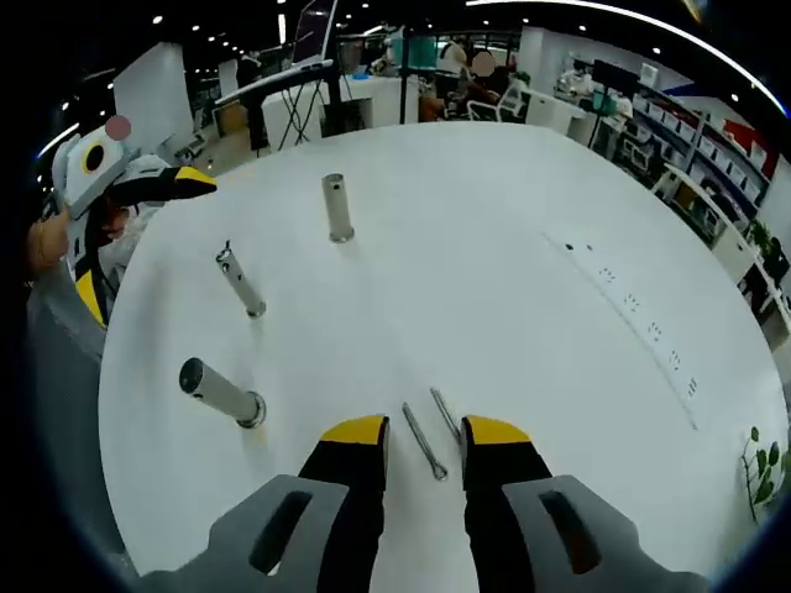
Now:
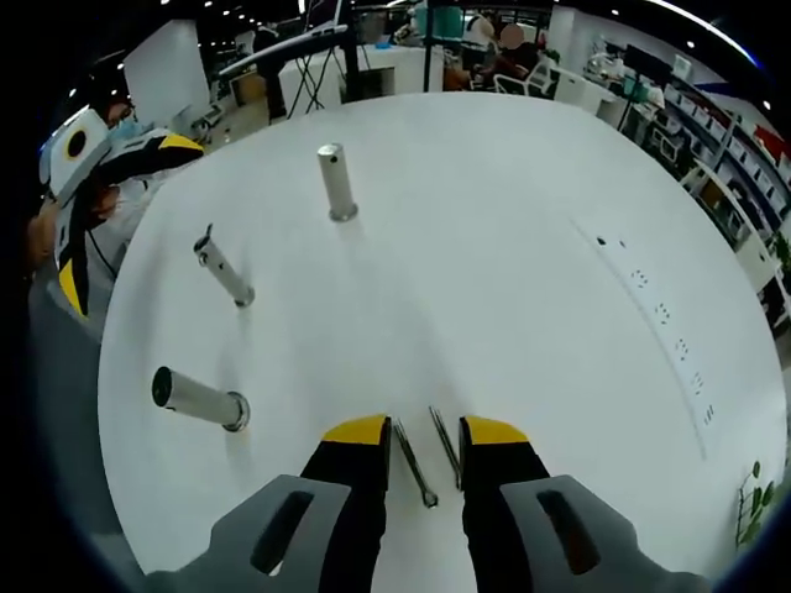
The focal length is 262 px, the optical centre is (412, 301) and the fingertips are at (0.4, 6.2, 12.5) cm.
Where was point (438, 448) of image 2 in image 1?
[442, 425]
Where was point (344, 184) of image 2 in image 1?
[343, 209]
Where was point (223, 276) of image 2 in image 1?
[239, 286]
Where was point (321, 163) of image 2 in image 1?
[325, 190]
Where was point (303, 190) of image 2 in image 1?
[300, 216]
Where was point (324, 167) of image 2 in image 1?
[327, 194]
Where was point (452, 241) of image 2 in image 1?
[440, 257]
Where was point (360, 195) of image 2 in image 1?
[355, 220]
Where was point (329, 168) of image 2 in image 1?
[331, 195]
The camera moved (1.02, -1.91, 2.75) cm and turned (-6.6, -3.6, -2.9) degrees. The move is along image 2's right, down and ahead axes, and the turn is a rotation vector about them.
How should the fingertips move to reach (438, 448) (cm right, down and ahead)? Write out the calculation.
In image 1: (442, 425)
Lens distortion: too large to triangulate
Depth by eye ≈ 12.6 cm
Right of the camera ≈ 1.4 cm
Down from the camera ≈ 8.0 cm
From the fingertips = (right, down, depth) - fingertips = (1.4, 8.0, 12.6) - (0.4, 6.2, 12.5) = (1.0, 1.8, 0.1) cm
If I closed now, would that point be between the fingertips? no
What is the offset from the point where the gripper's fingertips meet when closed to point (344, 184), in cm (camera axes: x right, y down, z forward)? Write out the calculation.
In image 1: (343, 209)
Lens distortion: too large to triangulate
Depth by eye ≈ 18.3 cm
Right of the camera ≈ -5.2 cm
Down from the camera ≈ -9.0 cm
From the fingertips = (right, down, depth) - fingertips = (-5.2, -9.0, 18.3) - (0.4, 6.2, 12.5) = (-5.6, -15.2, 5.8) cm
If I closed now, would that point be between the fingertips? no
